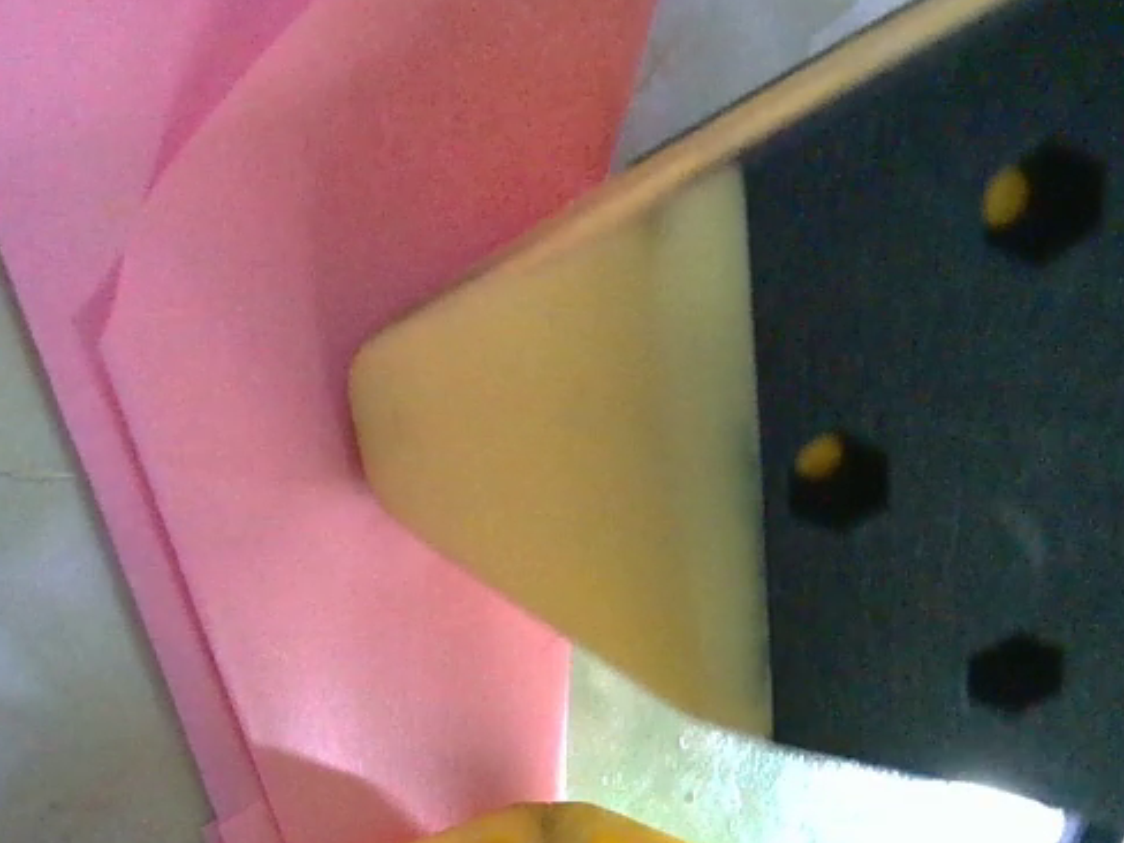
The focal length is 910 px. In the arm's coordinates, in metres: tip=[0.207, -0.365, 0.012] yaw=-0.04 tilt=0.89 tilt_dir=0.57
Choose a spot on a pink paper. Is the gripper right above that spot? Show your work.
Pink paper: pixel (231, 157)
Spot straight below the gripper: (521, 786)
Error right in the picture ≈ -0.033 m
Error up in the picture ≈ 0.059 m
Picture right, in the arm's axes = (cos(yaw), sin(yaw)) = (cos(-0.04), sin(-0.04)) = (0.999, -0.040)
Picture up, in the arm's axes = (-sin(yaw), cos(yaw)) = (0.040, 0.999)
Move = error right * picture right + error up * picture up = -0.033 * (0.999, -0.040) + 0.059 * (0.040, 0.999) = (-0.031, 0.060) m
Goal = tip + move = (0.207, -0.365) + (-0.031, 0.060) = (0.176, -0.305) m
Length of the move = sqrt((-0.031)^2 + 0.060^2) = 0.068 m
Lined up (within 0.02 m)? 0.068 >= 0.02, so no
